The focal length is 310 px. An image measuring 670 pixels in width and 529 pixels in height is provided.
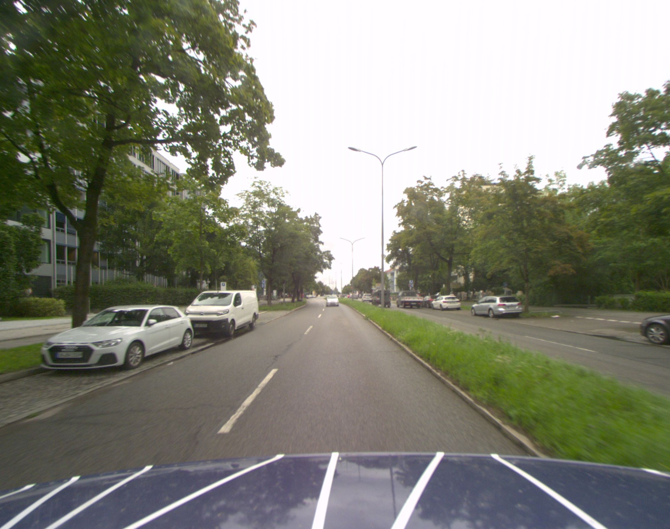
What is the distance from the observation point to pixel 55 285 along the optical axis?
29.6 metres

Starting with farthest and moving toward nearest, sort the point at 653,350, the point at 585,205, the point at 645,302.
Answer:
the point at 645,302, the point at 585,205, the point at 653,350

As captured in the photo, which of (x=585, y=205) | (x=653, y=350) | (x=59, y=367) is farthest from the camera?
(x=585, y=205)

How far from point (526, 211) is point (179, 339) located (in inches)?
791

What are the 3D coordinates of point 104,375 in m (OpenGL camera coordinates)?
(-4.74, -2.27, -6.19)

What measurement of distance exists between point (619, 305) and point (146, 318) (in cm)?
2887

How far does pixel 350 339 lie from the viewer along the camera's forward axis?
11.0m

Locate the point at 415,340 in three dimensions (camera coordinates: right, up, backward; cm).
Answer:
(209, -200, -795)

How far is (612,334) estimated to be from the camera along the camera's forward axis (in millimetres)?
12271

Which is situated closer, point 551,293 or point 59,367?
point 59,367

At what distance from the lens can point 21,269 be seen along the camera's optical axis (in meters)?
20.8

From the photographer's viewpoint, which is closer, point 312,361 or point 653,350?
point 312,361

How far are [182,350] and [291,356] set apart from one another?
11.1 ft

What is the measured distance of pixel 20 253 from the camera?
20.5 metres

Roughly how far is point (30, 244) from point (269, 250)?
64.2 feet

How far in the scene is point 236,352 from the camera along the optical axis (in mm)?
9325

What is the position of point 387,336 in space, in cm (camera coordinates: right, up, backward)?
(191, -261, -1099)

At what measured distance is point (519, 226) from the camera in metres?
19.6

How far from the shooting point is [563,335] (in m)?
12.3

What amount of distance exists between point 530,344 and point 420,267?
132ft

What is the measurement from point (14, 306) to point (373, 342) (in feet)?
78.2

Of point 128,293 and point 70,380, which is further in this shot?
point 128,293

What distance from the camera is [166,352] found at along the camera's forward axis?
8253mm
